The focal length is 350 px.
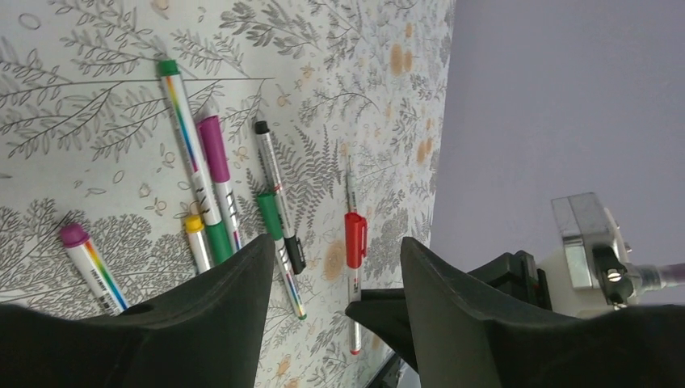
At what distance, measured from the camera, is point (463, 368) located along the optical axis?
0.239 ft

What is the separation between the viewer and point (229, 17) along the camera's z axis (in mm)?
221

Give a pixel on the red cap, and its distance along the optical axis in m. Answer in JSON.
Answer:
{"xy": [356, 240], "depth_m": 0.229}

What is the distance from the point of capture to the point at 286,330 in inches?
12.94

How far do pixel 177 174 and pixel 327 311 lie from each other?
0.809 feet

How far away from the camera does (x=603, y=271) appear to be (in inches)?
6.59

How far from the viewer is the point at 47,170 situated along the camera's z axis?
15.2 centimetres

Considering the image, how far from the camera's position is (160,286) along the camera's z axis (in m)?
0.208

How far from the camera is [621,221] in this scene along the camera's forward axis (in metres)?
0.590

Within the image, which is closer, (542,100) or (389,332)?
(389,332)

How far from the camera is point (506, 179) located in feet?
2.214

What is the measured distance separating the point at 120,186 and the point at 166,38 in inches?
3.32

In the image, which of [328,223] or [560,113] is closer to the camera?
[328,223]

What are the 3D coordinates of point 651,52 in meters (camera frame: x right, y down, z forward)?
(0.484, -0.228, 0.541)

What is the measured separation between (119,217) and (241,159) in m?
0.089

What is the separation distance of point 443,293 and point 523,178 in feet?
2.159

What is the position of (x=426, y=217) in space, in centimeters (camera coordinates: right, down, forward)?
(15.6, 3.7, 66.4)
